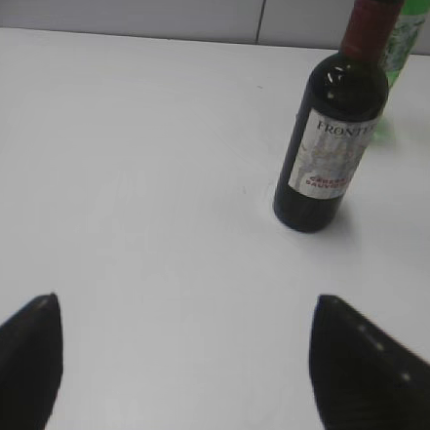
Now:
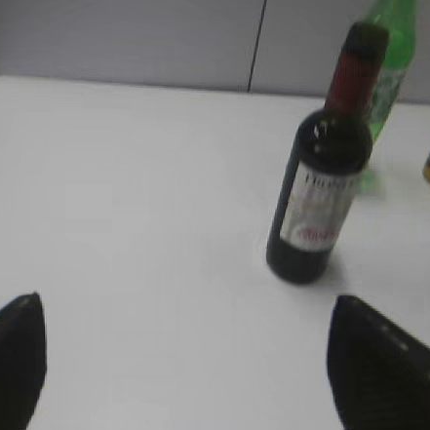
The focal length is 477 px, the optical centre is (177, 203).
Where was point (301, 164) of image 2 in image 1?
[313, 111]
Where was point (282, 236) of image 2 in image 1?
[290, 184]
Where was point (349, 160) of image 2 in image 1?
[363, 107]
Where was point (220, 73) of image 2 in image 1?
[230, 21]
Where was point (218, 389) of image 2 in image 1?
[226, 334]
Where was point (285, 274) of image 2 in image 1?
[292, 223]
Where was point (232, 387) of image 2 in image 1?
[240, 332]
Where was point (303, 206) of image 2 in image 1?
[314, 154]
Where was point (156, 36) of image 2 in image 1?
out of view
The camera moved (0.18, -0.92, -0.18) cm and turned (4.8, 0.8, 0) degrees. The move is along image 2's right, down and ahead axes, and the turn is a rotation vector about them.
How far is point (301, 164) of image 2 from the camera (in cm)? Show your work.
In image 1: (313, 111)
Lens distortion: small
Without the rotation = (313, 111) rotated by (-4.8, -0.8, 0) degrees = (304, 152)
Disparity in y = 152 - 164 = -12 px
Pixels from centre = 152 - 203 = -51 px
Depth = (focal length · move down - pixels from centre · move ahead) / disparity = (477 · (-0.92) - (-51) · (-0.18)) / (-12) = (-438.84 - 9.18) / (-12) = -448.02 / (-12) = 37.3 cm
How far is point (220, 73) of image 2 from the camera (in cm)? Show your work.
In image 1: (230, 21)
Lens distortion: small
Without the rotation = (230, 21) rotated by (-4.8, -0.8, 0) degrees = (222, 66)
Disparity in y = 66 - 73 = -7 px, too small to triangulate
Depth ≈ 73.7 cm
